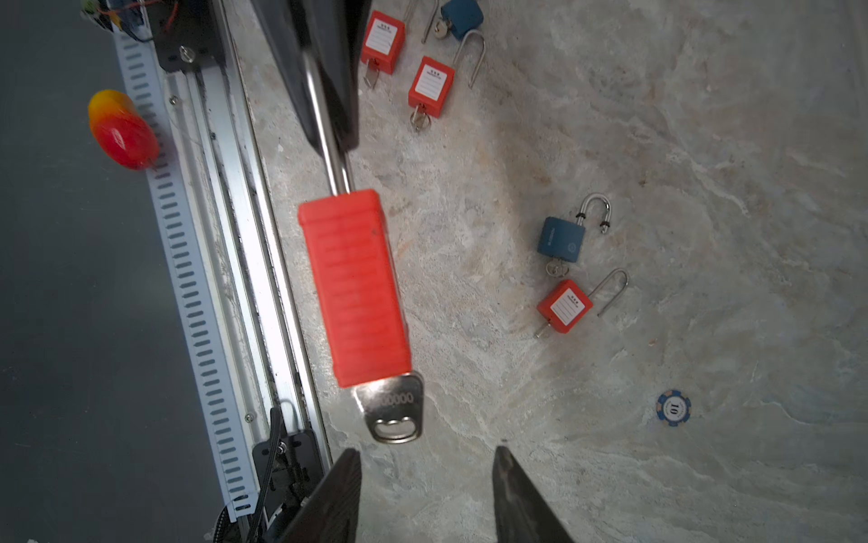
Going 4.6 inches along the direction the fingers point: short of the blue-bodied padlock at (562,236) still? Yes.
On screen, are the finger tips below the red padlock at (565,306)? Yes.
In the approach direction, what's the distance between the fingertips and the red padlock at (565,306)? Looks like 9 inches.
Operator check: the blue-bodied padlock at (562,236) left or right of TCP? The blue-bodied padlock at (562,236)? right.
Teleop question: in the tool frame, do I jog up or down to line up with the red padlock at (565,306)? Shift down.
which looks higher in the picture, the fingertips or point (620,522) In the picture, the fingertips appear higher than point (620,522).
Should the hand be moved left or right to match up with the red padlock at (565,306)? Hmm, right.
